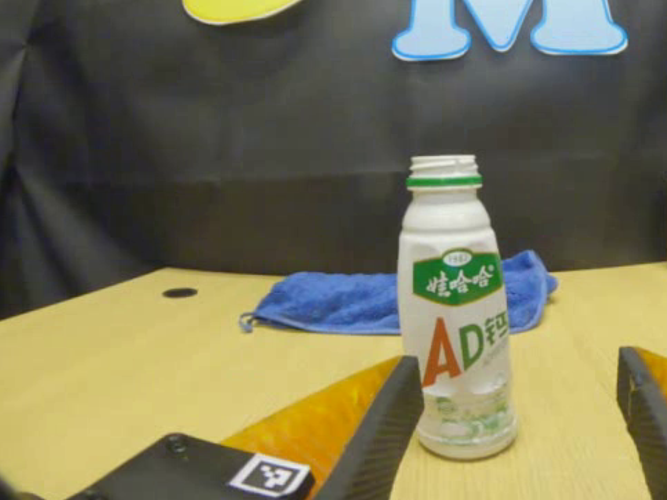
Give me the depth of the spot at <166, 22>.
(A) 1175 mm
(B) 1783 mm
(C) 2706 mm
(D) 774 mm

D

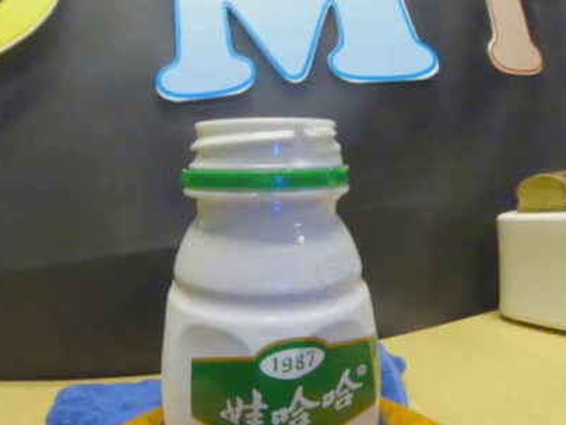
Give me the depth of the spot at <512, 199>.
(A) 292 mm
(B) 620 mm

B

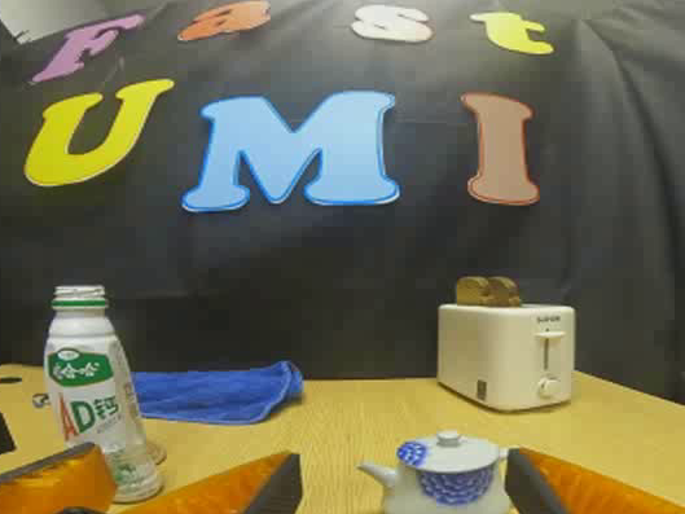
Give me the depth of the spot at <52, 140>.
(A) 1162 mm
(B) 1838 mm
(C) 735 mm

C

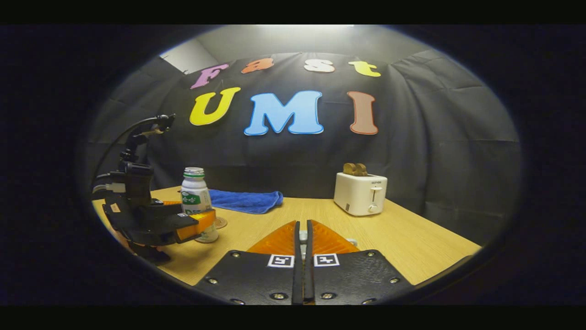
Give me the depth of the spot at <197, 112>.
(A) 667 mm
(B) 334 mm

A

